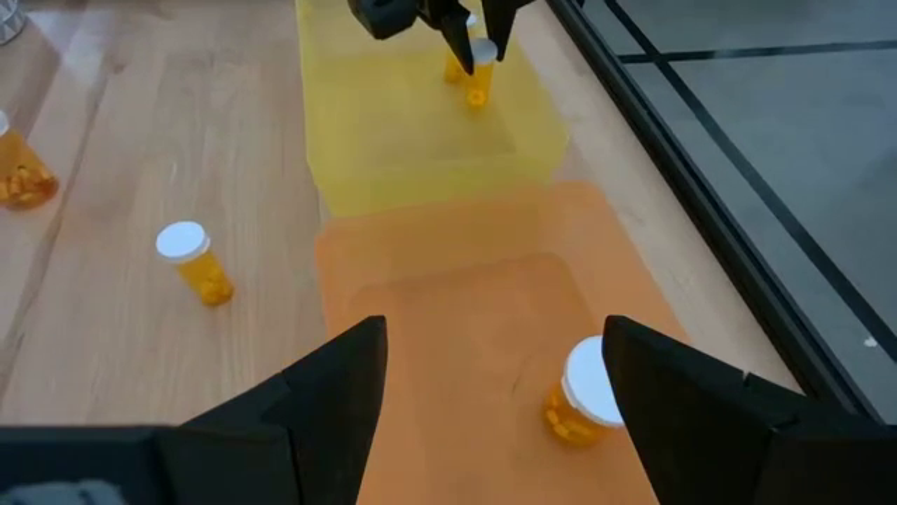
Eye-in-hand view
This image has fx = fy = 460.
[INFO] Fingers up or down in cam image for the white cap seen at (586, 380): down
[INFO] the white cap seen at (586, 380) horizontal side vs hand: right
[INFO] lateral gap from the gripper to the bottle seen at (30, 184) (cm; count right as positive): -32
[INFO] the bottle seen at (30, 184) forward offset from fingertips along the gripper's pointing direction (cm): 23
[INFO] the white cap seen at (586, 380) forward distance from tips along the gripper's pointing direction (cm): 9
